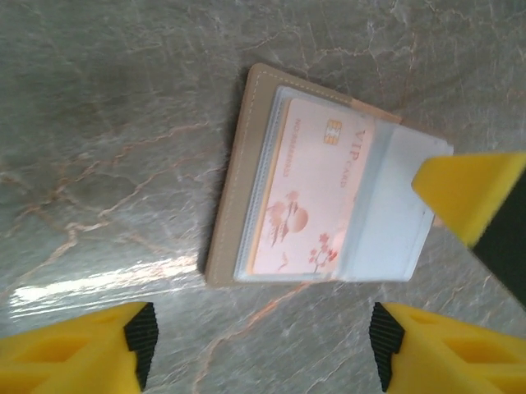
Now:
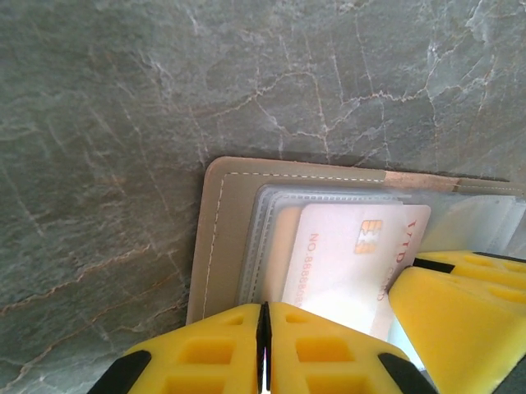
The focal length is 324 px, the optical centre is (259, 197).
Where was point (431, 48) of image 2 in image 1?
[369, 24]
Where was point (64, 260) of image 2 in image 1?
[165, 121]
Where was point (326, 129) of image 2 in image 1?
[307, 66]
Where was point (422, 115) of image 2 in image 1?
[369, 66]
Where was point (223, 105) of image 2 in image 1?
[249, 44]
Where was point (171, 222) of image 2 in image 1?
[220, 110]
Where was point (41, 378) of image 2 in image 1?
[144, 198]
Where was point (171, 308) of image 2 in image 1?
[216, 169]
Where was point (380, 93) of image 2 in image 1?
[339, 48]
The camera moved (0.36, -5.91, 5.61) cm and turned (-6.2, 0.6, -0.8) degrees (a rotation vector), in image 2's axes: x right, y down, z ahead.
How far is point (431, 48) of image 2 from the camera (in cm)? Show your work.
Match in image 1: (369, 24)
Lens distortion: small
Without the rotation = (369, 24) rotated by (6.2, -0.6, 0.8) degrees = (375, -22)
Shift in y = -22 - 48 = -70 px
Pixels from centre = -22 - 197 = -219 px
Depth = (focal length * move down - pixels from centre * move ahead) / shift = (324 * (-5.91) - (-219) * 5.61) / (-70) = (-1914.84 - (-1228.59)) / (-70) = -686.25 / (-70) = 9.8 cm
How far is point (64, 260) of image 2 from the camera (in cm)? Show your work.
Match in image 1: (165, 121)
Lens distortion: small
Without the rotation = (165, 121) rotated by (6.2, -0.6, 0.8) degrees = (160, 81)
Shift in y = 81 - 260 = -179 px
Pixels from centre = 81 - 197 = -116 px
Depth = (focal length * move down - pixels from centre * move ahead) / shift = (324 * (-5.91) - (-116) * 5.61) / (-179) = (-1914.84 - (-650.76)) / (-179) = -1264.08 / (-179) = 7.1 cm
